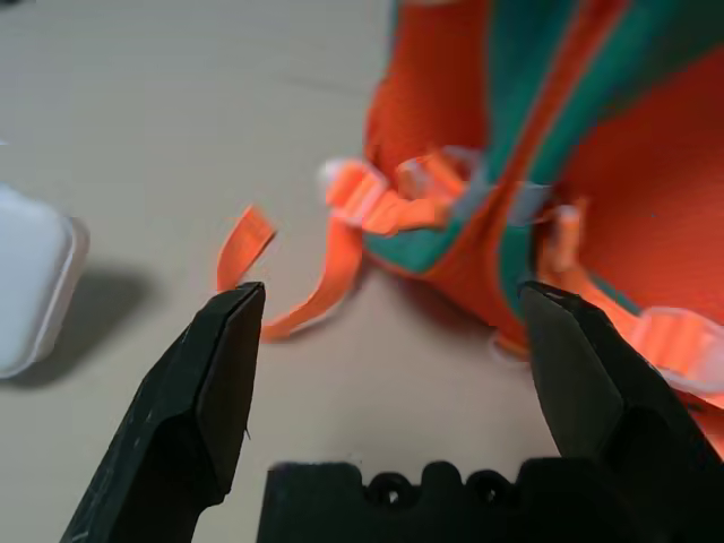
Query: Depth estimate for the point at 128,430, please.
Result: 0.076 metres.
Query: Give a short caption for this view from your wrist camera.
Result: Gripper reaching toward a colorful backpack
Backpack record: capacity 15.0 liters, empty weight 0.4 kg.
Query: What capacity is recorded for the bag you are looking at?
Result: 15.0 liters
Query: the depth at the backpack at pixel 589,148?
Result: 0.171 metres.
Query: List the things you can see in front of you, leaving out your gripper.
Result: backpack, white rounded object, pale surface
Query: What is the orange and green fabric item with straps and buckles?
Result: It looks like a backpack.
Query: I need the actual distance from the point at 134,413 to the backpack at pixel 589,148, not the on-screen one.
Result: 0.174 metres.
